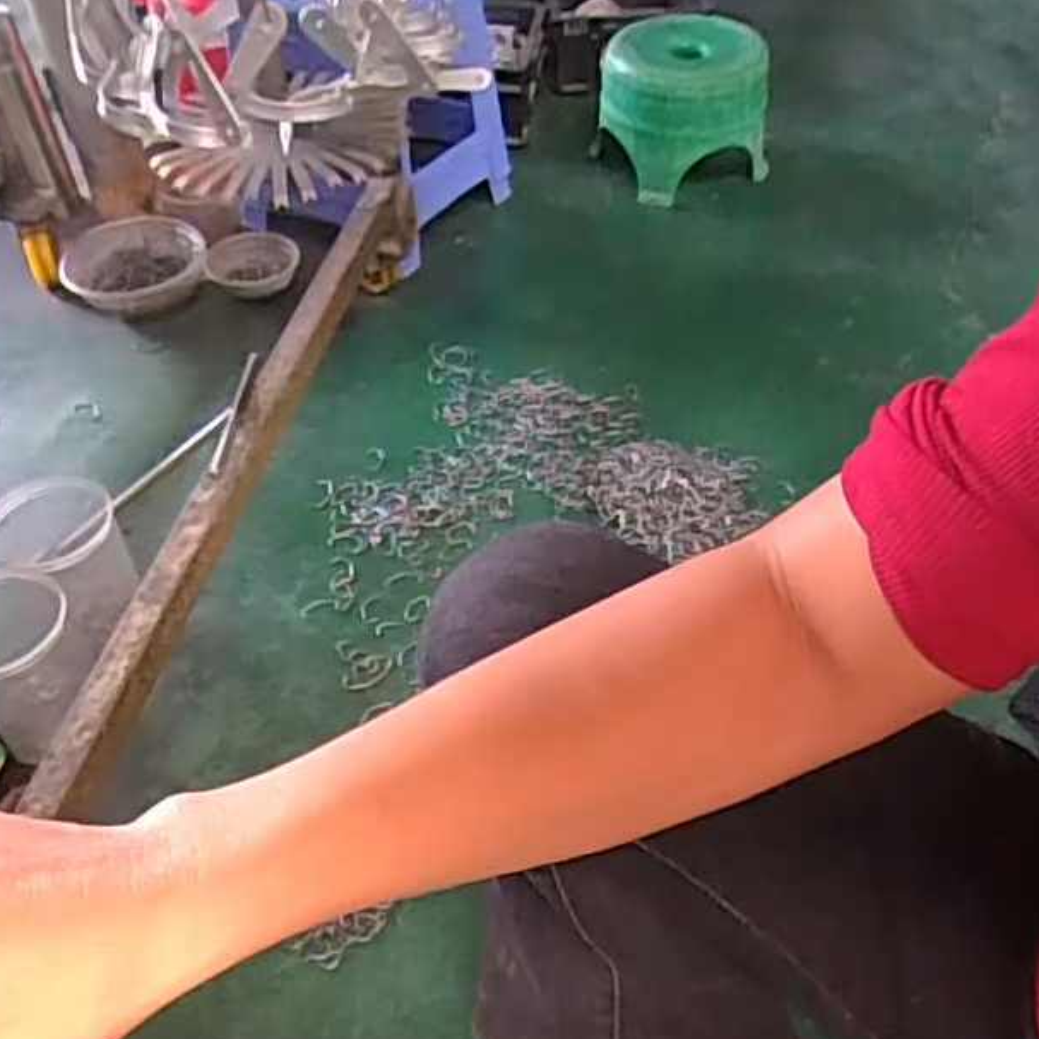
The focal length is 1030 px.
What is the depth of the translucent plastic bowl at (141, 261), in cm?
123.1
